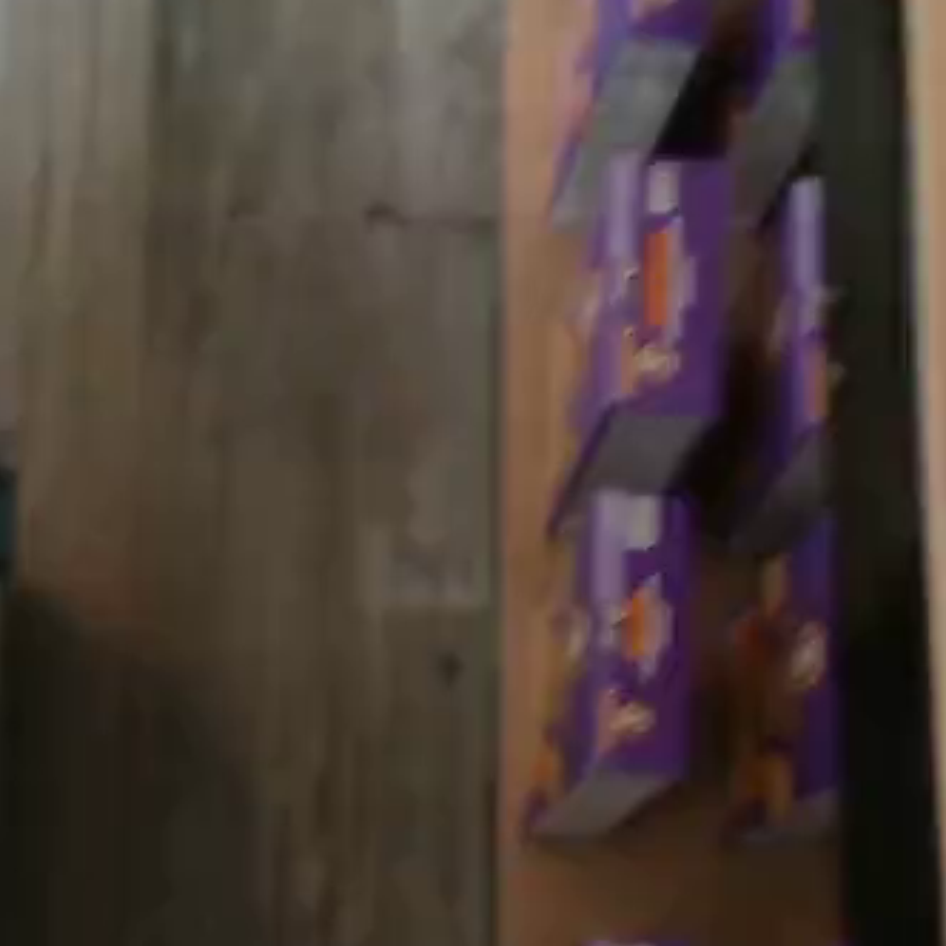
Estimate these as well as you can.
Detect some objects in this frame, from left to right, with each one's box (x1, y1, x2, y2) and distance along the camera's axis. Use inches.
purple box: [527, 493, 692, 838]; 31.5 in
purple box: [553, 157, 729, 524]; 33.1 in
purple box: [727, 177, 832, 553]; 36.2 in
purple box: [729, 519, 841, 841]; 35.4 in

